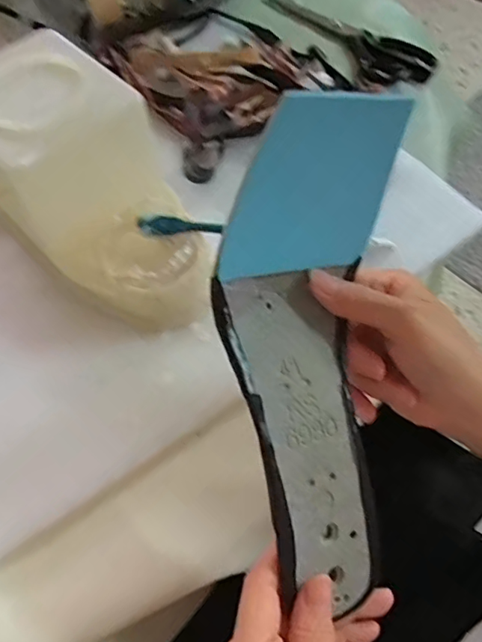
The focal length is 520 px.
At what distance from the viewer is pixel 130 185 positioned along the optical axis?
13.23 inches

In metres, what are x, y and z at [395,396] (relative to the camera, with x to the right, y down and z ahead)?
(0.083, 0.040, 0.276)

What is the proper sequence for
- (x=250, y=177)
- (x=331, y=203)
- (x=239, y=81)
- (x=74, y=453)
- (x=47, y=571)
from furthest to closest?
(x=239, y=81), (x=74, y=453), (x=47, y=571), (x=331, y=203), (x=250, y=177)

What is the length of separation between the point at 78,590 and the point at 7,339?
178mm

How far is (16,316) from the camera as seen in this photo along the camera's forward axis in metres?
0.378

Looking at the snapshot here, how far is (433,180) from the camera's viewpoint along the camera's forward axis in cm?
42.1

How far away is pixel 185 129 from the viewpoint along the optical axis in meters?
0.459

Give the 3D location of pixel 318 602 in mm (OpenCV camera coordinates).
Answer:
(35, 129, 236)

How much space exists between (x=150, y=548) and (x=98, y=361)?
0.422 ft

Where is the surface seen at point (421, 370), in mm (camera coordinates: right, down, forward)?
(93, 26, 267)

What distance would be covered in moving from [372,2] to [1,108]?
46.6cm

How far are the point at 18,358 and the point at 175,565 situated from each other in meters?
0.177

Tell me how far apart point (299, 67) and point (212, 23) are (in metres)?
0.125

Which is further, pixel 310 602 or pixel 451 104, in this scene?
pixel 451 104

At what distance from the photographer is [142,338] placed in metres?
0.365

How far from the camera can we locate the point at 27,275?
15.45 inches

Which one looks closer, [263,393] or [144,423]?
[263,393]

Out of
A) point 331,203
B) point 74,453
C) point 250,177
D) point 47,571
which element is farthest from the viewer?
point 74,453

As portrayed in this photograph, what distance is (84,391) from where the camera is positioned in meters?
0.349

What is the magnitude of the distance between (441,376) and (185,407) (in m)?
0.159

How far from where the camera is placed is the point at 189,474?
1.038 ft

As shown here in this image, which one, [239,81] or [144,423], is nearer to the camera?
[144,423]

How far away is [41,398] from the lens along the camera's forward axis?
347 mm
